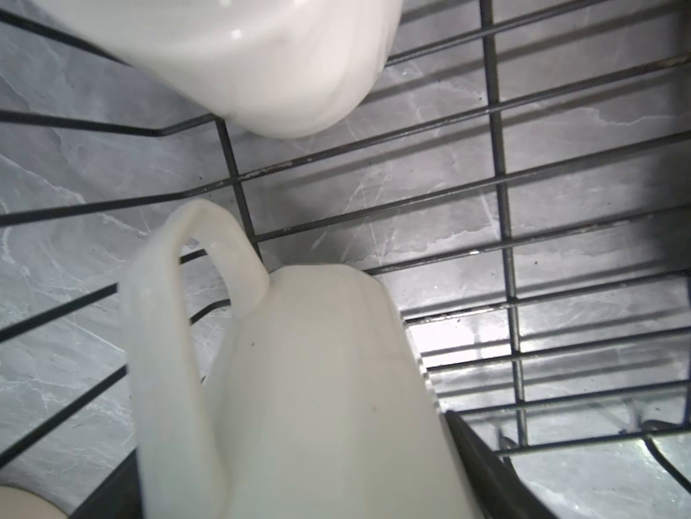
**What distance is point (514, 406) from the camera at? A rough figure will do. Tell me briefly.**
Roughly 17 centimetres from the viewpoint.

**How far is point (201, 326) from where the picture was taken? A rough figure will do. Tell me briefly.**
Approximately 16 centimetres.

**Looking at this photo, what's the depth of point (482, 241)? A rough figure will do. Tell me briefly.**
About 15 centimetres from the camera.

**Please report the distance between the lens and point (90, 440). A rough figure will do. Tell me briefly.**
18 centimetres, roughly.

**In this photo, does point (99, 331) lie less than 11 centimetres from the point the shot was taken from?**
No

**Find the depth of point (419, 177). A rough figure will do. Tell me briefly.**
Roughly 14 centimetres from the viewpoint.

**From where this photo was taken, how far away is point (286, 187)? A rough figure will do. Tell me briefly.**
It's about 14 centimetres away.

